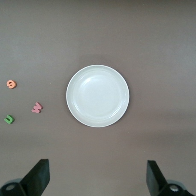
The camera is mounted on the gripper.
Aligning the fingers with the beige plate located at (98, 95), as seen in the wrist camera, takes a vertical move of 0.041 m up.
In the pointing direction, the distance still to close between the jaws and the beige plate located at (98, 95) is 0.387 m.
